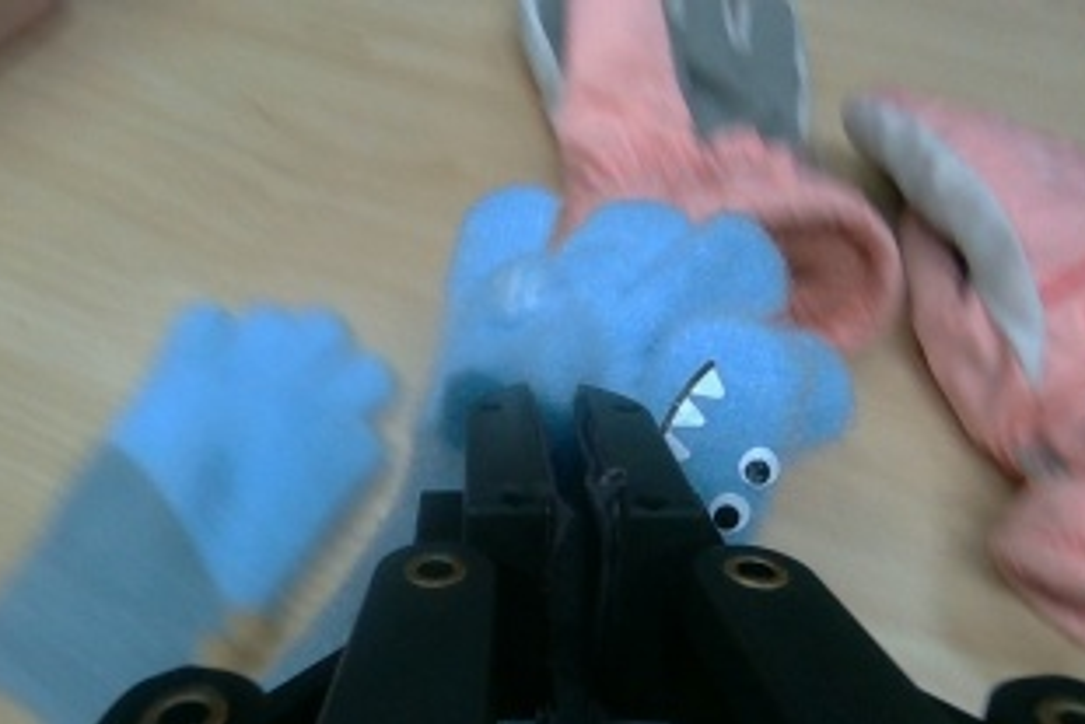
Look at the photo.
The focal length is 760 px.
The distance between the camera and the pink glove located at [1062, 250] comes out to 7.9 inches.
As the crow flies, the pink glove located at [1062, 250] to the blue shark-face glove located at [236, 459] is 9.0 inches.
The distance from the camera to the blue shark-face glove located at [236, 459] is 8.1 inches.
